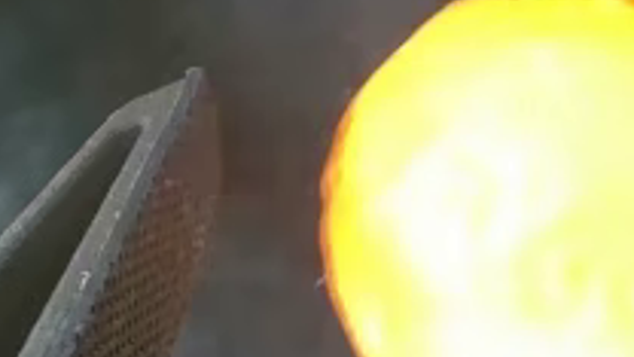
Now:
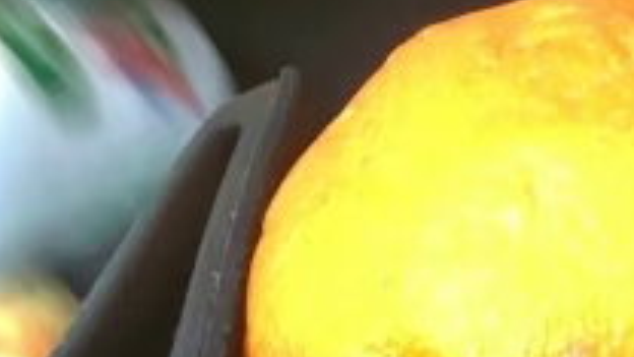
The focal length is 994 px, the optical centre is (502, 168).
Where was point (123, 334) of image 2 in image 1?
on the gripper
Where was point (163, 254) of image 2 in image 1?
on the gripper
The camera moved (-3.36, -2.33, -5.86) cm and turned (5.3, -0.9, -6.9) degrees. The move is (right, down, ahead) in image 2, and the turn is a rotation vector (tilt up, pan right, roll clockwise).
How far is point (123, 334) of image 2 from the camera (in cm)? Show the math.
Match in image 1: it moves with the camera, so can't triangulate
Depth by eye ≈ 9.4 cm
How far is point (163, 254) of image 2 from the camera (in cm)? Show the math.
Match in image 1: it moves with the camera, so can't triangulate
Depth by eye ≈ 10.2 cm
